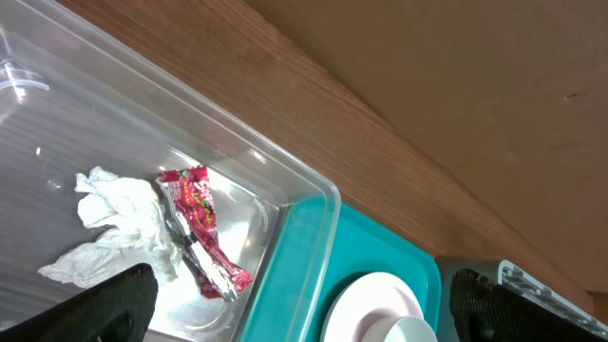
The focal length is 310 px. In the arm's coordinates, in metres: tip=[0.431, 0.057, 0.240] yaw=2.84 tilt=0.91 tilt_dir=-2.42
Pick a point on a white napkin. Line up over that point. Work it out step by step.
White napkin: at (119, 204)
Going straight down, the gripper lands at: (162, 266)
Gap right in the picture ~ -0.042 m
Gap up in the picture ~ 0.051 m
Picture right, in the arm's axes = (cos(yaw), sin(yaw)) = (cos(2.84), sin(2.84)) = (-0.955, 0.297)
Picture up, in the arm's axes = (-sin(yaw), cos(yaw)) = (-0.297, -0.955)
Move = gap right * picture right + gap up * picture up = -0.042 * (-0.955, 0.297) + 0.051 * (-0.297, -0.955) = (0.025, -0.061) m
New position = tip + move = (0.431, 0.057) + (0.025, -0.061) = (0.456, -0.004) m
Length of the move = sqrt(0.025**2 + (-0.061)**2) = 0.066 m
Lined up before moving (within 0.02 m)? 0.066 >= 0.02, so no
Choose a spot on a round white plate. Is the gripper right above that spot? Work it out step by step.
Round white plate: at (376, 298)
Going straight down, the gripper lands at: (162, 266)
Gap right in the picture ~ 0.281 m
Gap up in the picture ~ -0.044 m
Picture right, in the arm's axes = (cos(yaw), sin(yaw)) = (cos(2.84), sin(2.84)) = (-0.955, 0.297)
Picture up, in the arm's axes = (-sin(yaw), cos(yaw)) = (-0.297, -0.955)
Move = gap right * picture right + gap up * picture up = 0.281 * (-0.955, 0.297) + (-0.044) * (-0.297, -0.955) = (-0.255, 0.125) m
New position = tip + move = (0.431, 0.057) + (-0.255, 0.125) = (0.176, 0.182) m
Length of the move = sqrt((-0.255)**2 + 0.125**2) = 0.284 m
Lined up (within 0.02 m)? 0.284 >= 0.02, so no
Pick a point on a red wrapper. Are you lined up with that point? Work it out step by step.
Red wrapper: at (186, 180)
Going straight down, the gripper lands at: (162, 266)
Gap right in the picture ~ 0.010 m
Gap up in the picture ~ 0.079 m
Picture right, in the arm's axes = (cos(yaw), sin(yaw)) = (cos(2.84), sin(2.84)) = (-0.955, 0.297)
Picture up, in the arm's axes = (-sin(yaw), cos(yaw)) = (-0.297, -0.955)
Move = gap right * picture right + gap up * picture up = 0.010 * (-0.955, 0.297) + 0.079 * (-0.297, -0.955) = (-0.033, -0.072) m
New position = tip + move = (0.431, 0.057) + (-0.033, -0.072) = (0.398, -0.015) m
Length of the move = sqrt((-0.033)**2 + (-0.072)**2) = 0.079 m
Lined up (within 0.02 m)? 0.079 >= 0.02, so no
